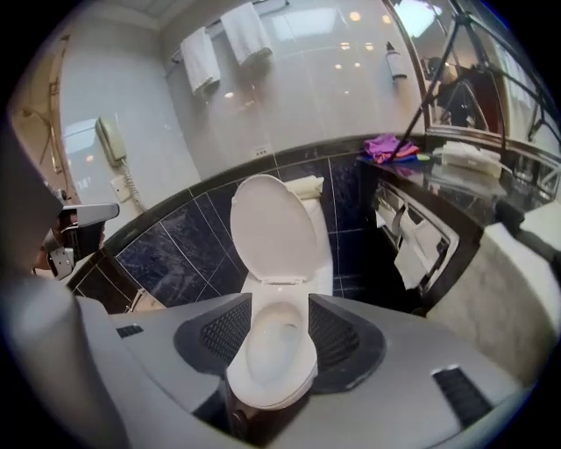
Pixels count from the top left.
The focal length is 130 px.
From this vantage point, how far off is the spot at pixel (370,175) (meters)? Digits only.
0.401
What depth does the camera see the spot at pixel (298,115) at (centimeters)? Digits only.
43.5
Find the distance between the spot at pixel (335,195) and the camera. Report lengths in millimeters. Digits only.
597
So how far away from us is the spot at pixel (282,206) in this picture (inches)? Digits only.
18.0
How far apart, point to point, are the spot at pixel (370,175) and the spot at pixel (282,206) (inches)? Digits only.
13.2
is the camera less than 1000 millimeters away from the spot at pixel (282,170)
Yes
